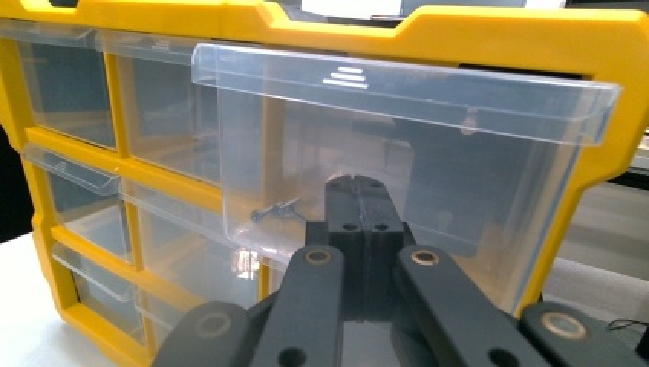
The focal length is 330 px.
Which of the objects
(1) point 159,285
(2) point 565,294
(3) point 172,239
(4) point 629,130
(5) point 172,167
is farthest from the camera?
(2) point 565,294

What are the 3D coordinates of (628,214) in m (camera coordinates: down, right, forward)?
(0.119, 1.134, 1.231)

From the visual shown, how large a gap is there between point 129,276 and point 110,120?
0.126 m

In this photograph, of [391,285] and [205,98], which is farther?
[205,98]

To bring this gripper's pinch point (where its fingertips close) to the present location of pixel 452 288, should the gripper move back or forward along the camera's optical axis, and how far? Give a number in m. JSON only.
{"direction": "back", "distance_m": 0.050}

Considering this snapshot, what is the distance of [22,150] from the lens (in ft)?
0.907

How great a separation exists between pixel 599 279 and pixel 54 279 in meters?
1.679

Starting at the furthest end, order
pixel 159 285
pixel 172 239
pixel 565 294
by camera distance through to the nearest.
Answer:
pixel 565 294, pixel 159 285, pixel 172 239

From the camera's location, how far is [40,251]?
319mm

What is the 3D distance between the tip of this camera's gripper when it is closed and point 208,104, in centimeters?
11.0

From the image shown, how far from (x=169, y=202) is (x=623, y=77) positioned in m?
0.221

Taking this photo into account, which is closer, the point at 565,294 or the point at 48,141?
the point at 48,141

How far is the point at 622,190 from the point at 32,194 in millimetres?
1642

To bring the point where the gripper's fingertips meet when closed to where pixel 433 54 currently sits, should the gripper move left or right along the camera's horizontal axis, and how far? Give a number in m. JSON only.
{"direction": "right", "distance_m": 0.029}

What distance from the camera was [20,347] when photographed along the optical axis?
0.323 metres

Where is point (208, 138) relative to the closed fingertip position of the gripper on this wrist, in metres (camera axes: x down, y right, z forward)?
(-0.032, -0.074, 0.075)

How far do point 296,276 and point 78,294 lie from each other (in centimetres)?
38.7

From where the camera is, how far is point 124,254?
0.873ft

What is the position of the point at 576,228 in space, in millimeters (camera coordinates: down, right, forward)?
(184, 1012, 1323)

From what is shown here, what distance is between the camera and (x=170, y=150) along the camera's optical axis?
0.673ft

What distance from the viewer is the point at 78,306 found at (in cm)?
34.4

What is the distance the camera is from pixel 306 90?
95 mm

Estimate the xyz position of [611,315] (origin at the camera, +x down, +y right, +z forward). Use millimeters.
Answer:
(519, 1122, 1289)

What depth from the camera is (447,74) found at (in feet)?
0.259

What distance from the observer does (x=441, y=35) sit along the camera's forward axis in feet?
0.362

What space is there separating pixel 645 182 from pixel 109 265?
46.70 inches

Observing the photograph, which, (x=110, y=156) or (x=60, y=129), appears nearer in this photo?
(x=110, y=156)
